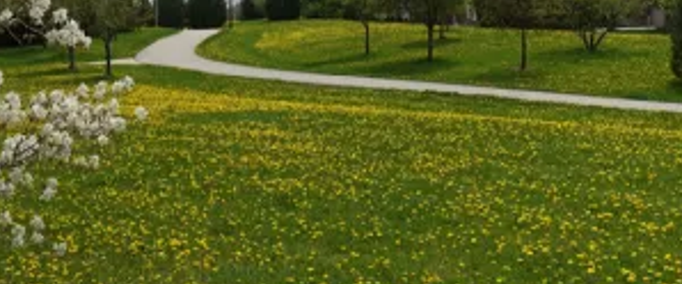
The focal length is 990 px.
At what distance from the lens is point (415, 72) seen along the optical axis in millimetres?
43260

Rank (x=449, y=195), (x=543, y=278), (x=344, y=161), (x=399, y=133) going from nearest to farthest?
1. (x=543, y=278)
2. (x=449, y=195)
3. (x=344, y=161)
4. (x=399, y=133)

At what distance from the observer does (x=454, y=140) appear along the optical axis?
67.7 ft

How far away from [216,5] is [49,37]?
2929 inches

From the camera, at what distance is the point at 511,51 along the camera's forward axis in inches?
1888

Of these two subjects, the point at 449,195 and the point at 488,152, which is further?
the point at 488,152

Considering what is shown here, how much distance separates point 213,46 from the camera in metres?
56.3

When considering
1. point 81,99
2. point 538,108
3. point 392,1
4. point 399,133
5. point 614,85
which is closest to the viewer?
point 81,99

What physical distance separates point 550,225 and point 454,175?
394cm

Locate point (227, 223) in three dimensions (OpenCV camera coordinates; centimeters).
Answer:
(-148, 106, 1281)

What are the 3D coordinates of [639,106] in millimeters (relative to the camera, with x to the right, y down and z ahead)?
(8997, -1054, 30491)

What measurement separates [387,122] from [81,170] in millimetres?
9146

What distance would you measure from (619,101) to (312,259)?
23239mm

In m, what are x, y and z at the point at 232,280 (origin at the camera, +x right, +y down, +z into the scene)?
(-1.12, 1.42, 10.08)

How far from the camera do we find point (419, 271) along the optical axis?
1045cm

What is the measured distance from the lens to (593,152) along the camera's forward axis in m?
19.1

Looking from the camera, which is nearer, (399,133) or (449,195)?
(449,195)

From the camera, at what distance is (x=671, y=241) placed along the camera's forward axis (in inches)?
464

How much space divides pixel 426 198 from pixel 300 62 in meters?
34.1

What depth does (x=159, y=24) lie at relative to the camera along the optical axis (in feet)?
256

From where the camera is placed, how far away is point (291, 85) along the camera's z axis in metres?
36.6

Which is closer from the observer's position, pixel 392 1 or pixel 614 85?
pixel 614 85

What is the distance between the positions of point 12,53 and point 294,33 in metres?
17.1
